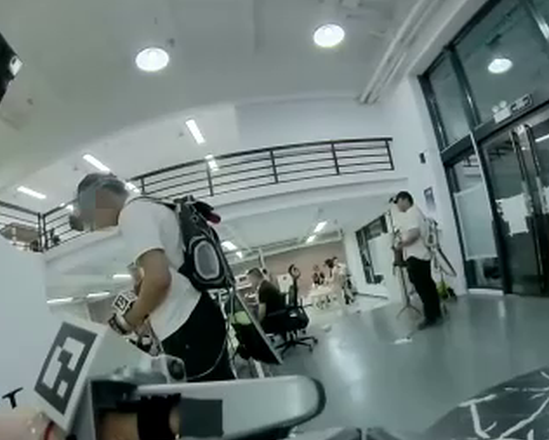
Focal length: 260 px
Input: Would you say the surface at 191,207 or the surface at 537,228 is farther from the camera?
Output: The surface at 537,228 sits farther back.
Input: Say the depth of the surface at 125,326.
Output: The surface at 125,326 sits about 1.11 metres away.
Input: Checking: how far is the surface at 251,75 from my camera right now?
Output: The surface at 251,75 sits about 5.20 metres away.
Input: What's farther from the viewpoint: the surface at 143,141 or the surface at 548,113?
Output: The surface at 143,141, it's more distant.
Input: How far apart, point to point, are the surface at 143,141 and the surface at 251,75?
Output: About 2.40 metres, straight-line.
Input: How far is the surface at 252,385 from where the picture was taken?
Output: Estimated at 0.13 metres.
